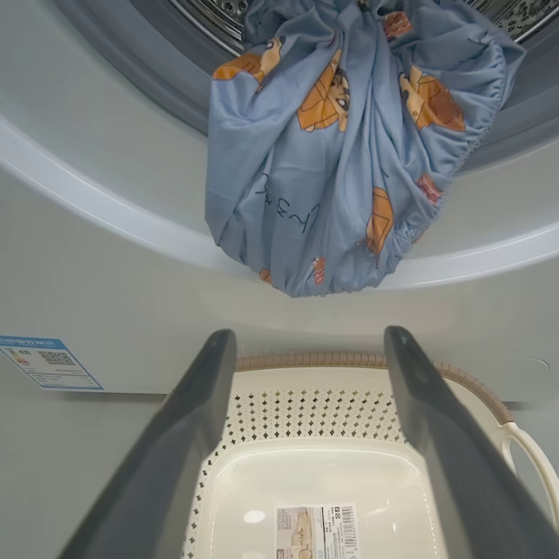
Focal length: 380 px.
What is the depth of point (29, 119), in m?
0.201
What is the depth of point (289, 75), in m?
0.187
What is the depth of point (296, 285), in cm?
23.2
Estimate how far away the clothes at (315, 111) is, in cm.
18.8
